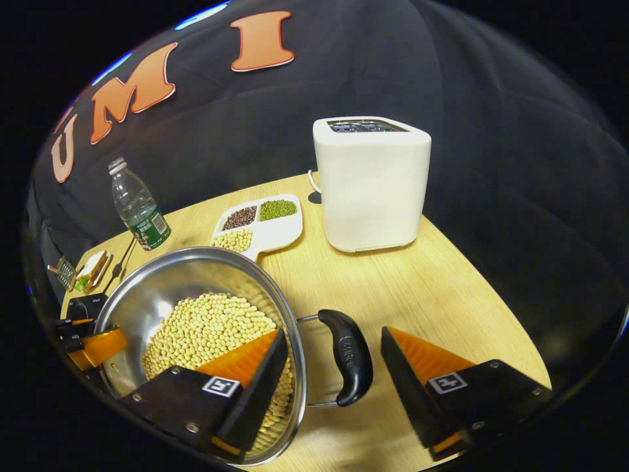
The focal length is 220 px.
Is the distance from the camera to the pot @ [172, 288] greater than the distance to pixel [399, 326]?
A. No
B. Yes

B

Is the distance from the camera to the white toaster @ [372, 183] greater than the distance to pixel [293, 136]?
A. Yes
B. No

B

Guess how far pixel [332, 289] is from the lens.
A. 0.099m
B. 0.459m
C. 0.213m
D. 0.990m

C

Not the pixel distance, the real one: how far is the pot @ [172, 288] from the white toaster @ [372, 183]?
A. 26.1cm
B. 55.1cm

A

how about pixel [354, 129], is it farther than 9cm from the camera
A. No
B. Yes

B

